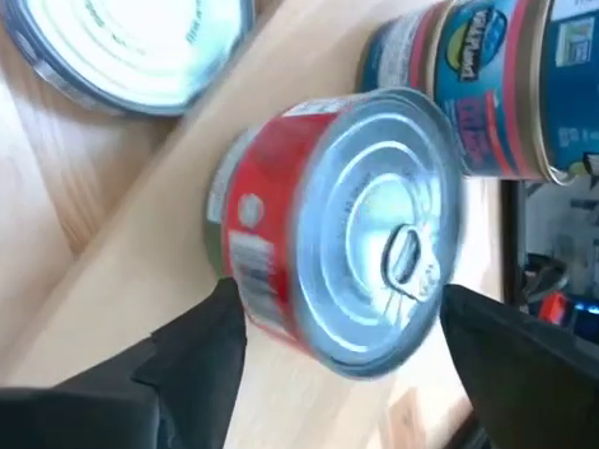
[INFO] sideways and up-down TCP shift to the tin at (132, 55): 7.4 cm to the left, 6.3 cm up
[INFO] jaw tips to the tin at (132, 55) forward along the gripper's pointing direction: 5.8 cm
